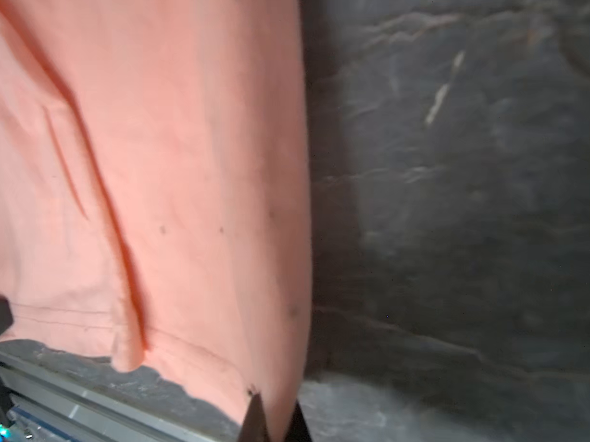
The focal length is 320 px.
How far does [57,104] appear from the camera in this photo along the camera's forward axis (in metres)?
0.095

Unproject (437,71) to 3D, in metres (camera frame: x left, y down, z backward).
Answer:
(-0.028, -0.028, -0.067)

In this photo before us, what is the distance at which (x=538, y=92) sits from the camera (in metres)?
0.062

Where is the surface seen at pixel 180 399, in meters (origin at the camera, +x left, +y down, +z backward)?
(0.056, 0.082, -0.154)

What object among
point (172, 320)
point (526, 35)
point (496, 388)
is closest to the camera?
point (526, 35)

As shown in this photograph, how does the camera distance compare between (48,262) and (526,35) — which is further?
(48,262)

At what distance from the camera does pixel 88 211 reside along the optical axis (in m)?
0.107

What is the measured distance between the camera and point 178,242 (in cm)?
10.0

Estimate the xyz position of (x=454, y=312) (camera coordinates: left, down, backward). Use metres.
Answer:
(-0.040, 0.022, -0.083)

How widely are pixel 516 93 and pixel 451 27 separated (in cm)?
1.7

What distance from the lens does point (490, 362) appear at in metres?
0.084

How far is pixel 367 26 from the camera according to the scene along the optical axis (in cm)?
6.9

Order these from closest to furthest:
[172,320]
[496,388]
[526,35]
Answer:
[526,35]
[496,388]
[172,320]

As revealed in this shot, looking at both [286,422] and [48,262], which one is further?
[48,262]

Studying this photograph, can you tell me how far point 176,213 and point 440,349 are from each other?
83mm

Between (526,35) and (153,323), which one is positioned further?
(153,323)

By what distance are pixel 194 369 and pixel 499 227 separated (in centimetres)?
10.8

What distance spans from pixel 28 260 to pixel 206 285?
0.102m

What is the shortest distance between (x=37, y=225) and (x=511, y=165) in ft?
0.521

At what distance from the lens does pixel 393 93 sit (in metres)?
0.072

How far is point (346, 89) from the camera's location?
75mm

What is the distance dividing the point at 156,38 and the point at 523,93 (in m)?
0.081

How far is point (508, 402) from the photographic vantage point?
0.282ft
